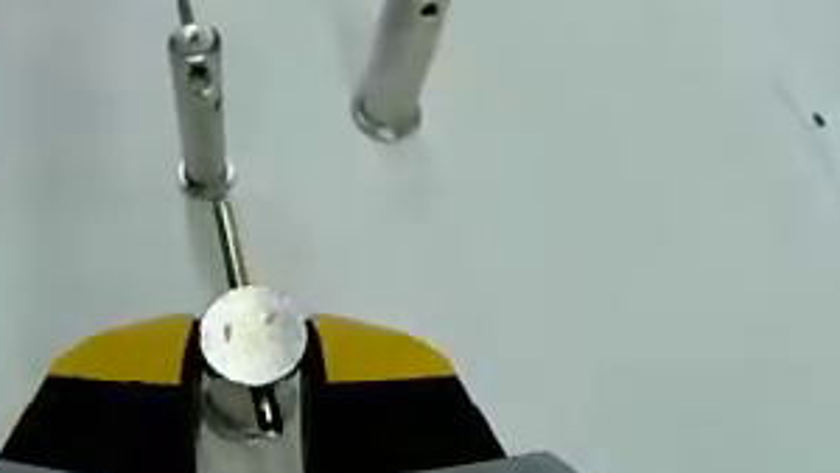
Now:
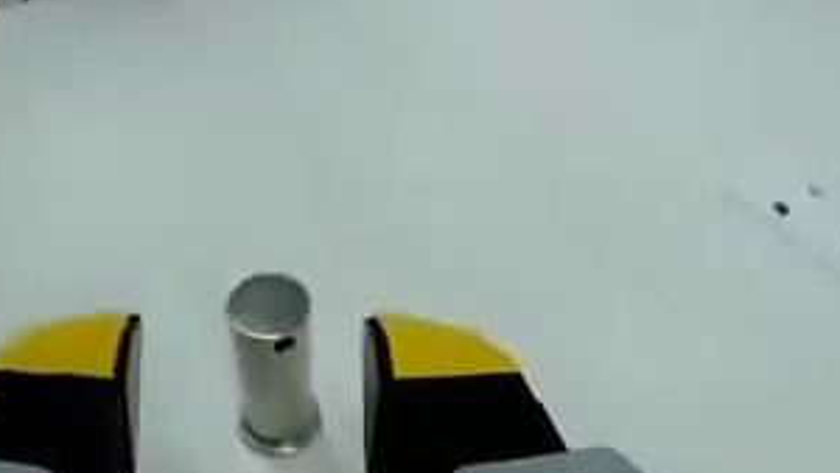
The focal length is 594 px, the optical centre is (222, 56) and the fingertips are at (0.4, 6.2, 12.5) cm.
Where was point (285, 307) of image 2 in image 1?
out of view
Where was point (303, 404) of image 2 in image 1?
[411, 102]
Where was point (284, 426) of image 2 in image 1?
[391, 114]
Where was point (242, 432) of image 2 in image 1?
[355, 110]
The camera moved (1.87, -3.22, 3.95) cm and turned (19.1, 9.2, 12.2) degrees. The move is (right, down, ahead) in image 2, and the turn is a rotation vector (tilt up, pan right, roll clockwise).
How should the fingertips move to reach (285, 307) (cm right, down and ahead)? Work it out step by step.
Match in image 1: out of view, so can't triangulate
Depth by eye: about 12.5 cm
Right of the camera: about 1.4 cm
Down from the camera: about 5.7 cm
From the fingertips = (right, down, depth) - fingertips = (1.4, 5.7, 12.5) - (0.4, 6.2, 12.5) = (1.0, -0.5, 0.0) cm
Is that point where the fingertips would close? yes
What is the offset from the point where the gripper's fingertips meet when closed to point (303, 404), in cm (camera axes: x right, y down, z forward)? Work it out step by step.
Match in image 1: (411, 102)
Lens distortion: too large to triangulate
Depth by eye: about 13.9 cm
Right of the camera: about 2.2 cm
Down from the camera: about 9.4 cm
From the fingertips = (right, down, depth) - fingertips = (2.2, 9.4, 13.9) - (0.4, 6.2, 12.5) = (1.8, 3.2, 1.4) cm
Is that point where the fingertips would close? no
